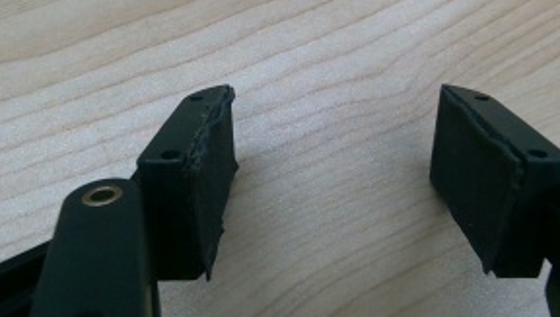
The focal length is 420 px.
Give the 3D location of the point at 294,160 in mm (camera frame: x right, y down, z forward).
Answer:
(4, 0, 109)

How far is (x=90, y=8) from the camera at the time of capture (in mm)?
131

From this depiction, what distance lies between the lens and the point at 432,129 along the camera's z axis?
11.0 centimetres

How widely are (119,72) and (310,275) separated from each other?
3.02 inches

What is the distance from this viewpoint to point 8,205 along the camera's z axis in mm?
108

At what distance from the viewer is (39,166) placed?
0.365 feet

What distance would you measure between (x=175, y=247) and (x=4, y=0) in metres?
0.110

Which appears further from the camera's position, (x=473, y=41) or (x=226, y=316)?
(x=473, y=41)

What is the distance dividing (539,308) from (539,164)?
46 mm

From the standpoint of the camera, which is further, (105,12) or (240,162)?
(105,12)

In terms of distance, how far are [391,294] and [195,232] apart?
48 millimetres

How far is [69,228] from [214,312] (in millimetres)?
45

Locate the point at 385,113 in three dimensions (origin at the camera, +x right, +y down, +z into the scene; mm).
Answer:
(29, -12, 113)

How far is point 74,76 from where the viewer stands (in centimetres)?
12.1

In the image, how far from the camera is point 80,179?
10.9 cm

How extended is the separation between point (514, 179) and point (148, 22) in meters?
0.109

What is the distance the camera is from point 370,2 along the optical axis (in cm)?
12.8

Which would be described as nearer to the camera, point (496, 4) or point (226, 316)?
point (226, 316)

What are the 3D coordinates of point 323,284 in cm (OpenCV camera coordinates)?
(1.0, 2.8, 9.7)

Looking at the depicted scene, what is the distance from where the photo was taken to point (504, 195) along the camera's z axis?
0.070 metres

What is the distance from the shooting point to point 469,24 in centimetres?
12.3
